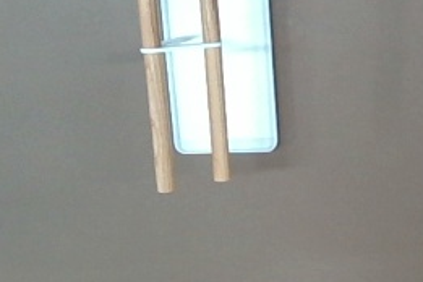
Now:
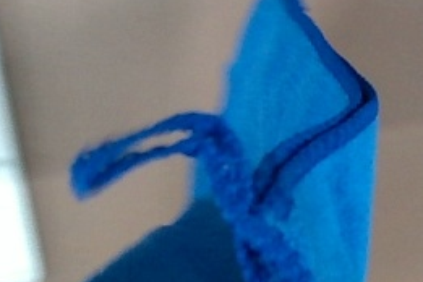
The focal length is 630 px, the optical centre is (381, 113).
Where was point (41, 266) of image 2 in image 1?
[275, 135]
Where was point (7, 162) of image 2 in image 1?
[264, 48]
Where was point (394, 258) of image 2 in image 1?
out of view
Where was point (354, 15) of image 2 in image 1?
out of view
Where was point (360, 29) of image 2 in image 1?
out of view
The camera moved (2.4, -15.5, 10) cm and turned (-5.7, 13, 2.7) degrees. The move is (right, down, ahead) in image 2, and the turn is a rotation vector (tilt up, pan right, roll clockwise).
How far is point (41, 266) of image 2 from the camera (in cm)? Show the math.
Match in image 1: (275, 135)
Lens distortion: small
Corrected for the turn = (275, 135) rotated by (5.7, -13, -2.7) degrees = (119, 80)
Shift in y = 80 − 266 = -186 px
Pixels from centre = 80 − 113 = -33 px
Depth = (focal length × move down − pixels from centre × move ahead) ÷ shift = (630 × (-15.5) − (-33) × 10) ÷ (-186) = (-9765 − (-330)) ÷ (-186) = -9435 ÷ (-186) = 50.7 cm
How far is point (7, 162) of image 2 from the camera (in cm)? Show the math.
Match in image 1: (264, 48)
Lens distortion: small
Corrected for the turn = (264, 48) rotated by (5.7, -13, -2.7) degrees = (99, -14)
Shift in y = -14 − 162 = -176 px
Pixels from centre = -14 − 113 = -127 px
Depth = (focal length × move down − pixels from centre × move ahead) ÷ shift = (630 × (-15.5) − (-127) × 10) ÷ (-176) = (-9765 − (-1270)) ÷ (-176) = -8495 ÷ (-176) = 48.3 cm
